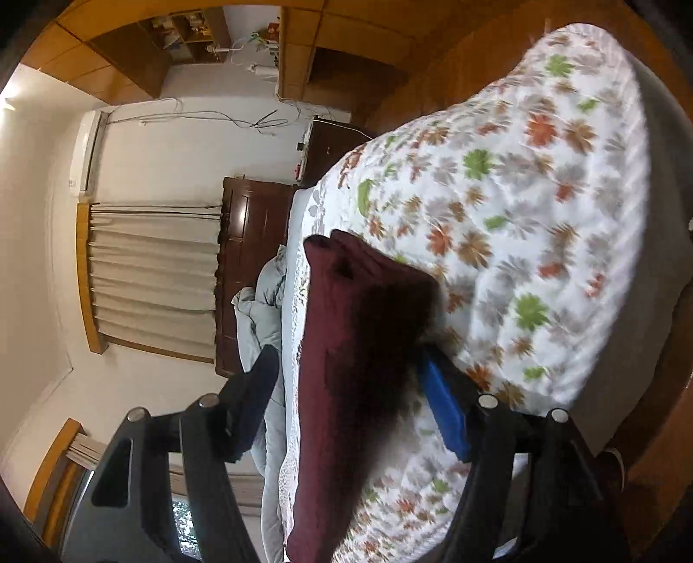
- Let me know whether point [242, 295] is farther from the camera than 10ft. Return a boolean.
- false
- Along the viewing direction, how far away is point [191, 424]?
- roughly 0.2ft
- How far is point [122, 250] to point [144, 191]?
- roughly 1.8ft
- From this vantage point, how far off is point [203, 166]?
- roughly 5.7ft
